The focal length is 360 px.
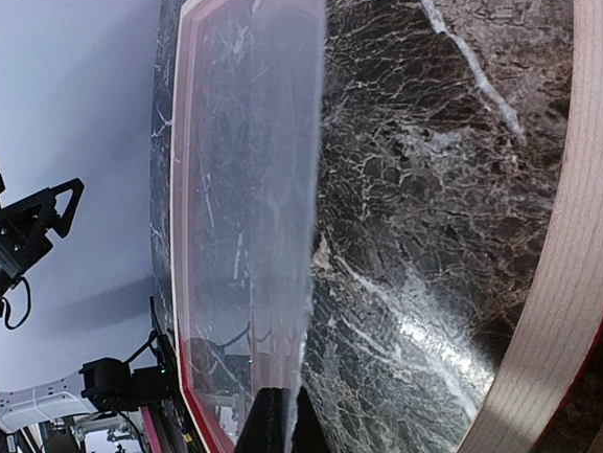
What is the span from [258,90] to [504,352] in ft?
0.581

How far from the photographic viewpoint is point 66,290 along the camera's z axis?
609 millimetres

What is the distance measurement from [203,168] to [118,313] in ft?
1.815

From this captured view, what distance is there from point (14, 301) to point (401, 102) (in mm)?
775

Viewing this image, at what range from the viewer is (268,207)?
195 millimetres

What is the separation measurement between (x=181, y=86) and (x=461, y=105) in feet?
0.973

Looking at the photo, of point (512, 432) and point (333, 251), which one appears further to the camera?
point (333, 251)

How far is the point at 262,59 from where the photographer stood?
187mm

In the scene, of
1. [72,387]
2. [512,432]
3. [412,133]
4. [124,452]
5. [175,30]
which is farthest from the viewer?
[124,452]

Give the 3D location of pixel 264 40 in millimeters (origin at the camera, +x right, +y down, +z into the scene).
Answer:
(-20, -105, 183)

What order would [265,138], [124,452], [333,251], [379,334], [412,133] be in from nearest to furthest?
[412,133]
[379,334]
[333,251]
[265,138]
[124,452]

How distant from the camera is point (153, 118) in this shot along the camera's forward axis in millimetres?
538

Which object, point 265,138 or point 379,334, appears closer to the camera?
point 379,334

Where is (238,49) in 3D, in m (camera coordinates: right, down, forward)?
(-0.041, -0.117, 0.215)

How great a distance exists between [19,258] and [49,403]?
331mm

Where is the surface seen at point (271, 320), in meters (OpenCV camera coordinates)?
(-0.017, 0.055, 0.203)

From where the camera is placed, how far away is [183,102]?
32.1 centimetres

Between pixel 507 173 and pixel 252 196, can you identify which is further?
pixel 252 196

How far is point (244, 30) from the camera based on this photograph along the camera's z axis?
20.5cm

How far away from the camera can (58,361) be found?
0.639 m

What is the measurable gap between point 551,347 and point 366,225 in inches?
3.02

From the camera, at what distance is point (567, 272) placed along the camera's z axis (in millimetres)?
65

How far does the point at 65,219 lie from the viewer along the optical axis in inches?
14.55
